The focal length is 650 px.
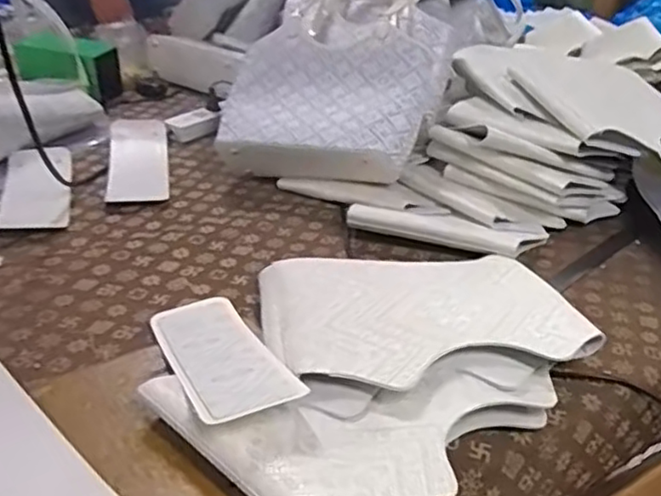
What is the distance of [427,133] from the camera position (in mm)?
1011

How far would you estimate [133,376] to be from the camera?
660 mm

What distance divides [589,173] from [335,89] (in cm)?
42.0

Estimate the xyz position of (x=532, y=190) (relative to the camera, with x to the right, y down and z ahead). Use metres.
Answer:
(0.302, -0.087, 0.931)

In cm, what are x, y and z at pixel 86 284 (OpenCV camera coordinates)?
(-27.6, 4.3, 81.1)

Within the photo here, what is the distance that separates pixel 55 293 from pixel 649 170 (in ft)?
2.76

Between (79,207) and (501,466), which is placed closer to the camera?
(501,466)

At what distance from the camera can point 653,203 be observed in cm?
93.4

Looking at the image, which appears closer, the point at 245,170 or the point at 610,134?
the point at 610,134

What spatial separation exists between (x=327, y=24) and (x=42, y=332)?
755 mm

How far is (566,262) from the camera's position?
2.796 feet

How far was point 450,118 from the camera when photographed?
1070 millimetres

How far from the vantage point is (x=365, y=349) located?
622 mm

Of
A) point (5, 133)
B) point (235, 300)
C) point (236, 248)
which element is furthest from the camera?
point (5, 133)

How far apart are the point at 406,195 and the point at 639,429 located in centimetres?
49.2

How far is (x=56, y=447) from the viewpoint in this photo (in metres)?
0.57

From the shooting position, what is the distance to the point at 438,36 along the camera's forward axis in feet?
3.75

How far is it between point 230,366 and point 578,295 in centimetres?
43.9

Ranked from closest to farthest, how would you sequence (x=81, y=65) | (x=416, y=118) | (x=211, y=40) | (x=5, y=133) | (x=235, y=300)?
(x=235, y=300) < (x=416, y=118) < (x=5, y=133) < (x=81, y=65) < (x=211, y=40)

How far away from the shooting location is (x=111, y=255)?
86.3cm

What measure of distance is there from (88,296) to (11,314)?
2.99 inches

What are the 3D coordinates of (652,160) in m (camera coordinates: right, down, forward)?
(0.506, -0.139, 0.949)

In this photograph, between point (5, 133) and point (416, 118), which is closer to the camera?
point (416, 118)
